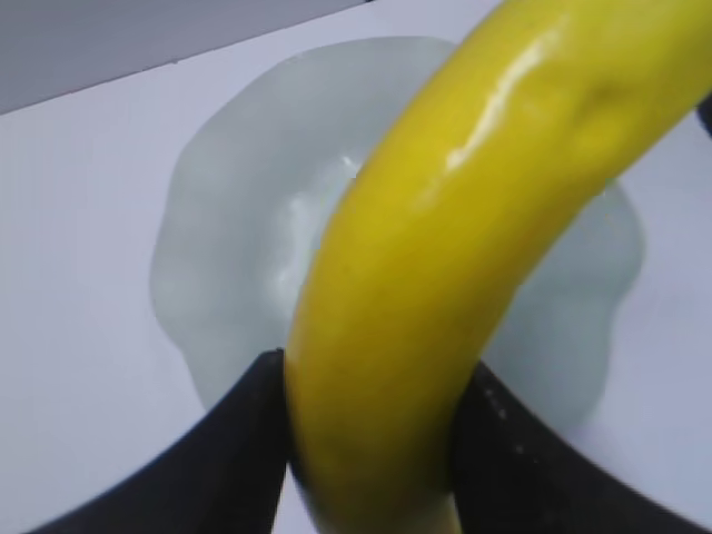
<question>depth of point (450, 141)
1: 14 cm 2: 8 cm</question>
<answer>2: 8 cm</answer>
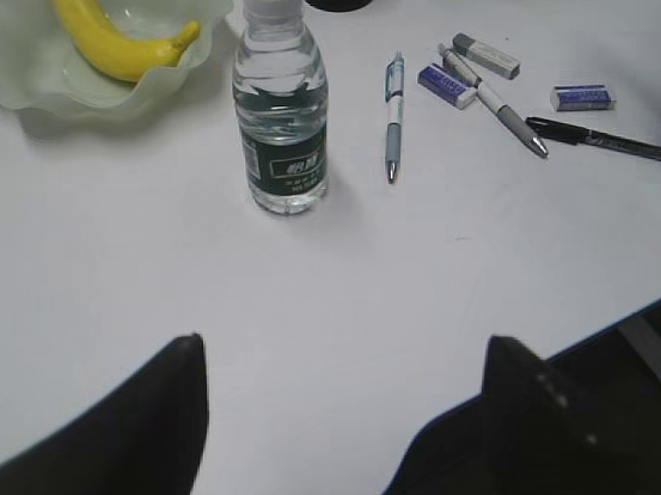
<question>depth of point (292, 318)
1: 20 cm 2: 10 cm 3: 38 cm 4: 73 cm</question>
<answer>3: 38 cm</answer>
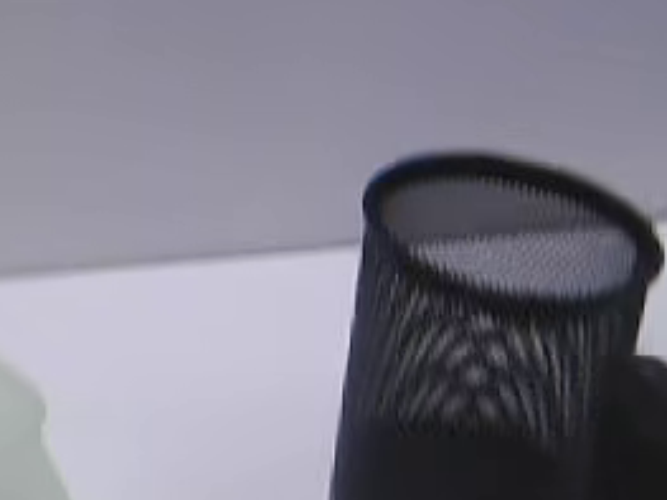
<question>depth of point (209, 191)
1: 50 cm 2: 87 cm</question>
<answer>1: 50 cm</answer>
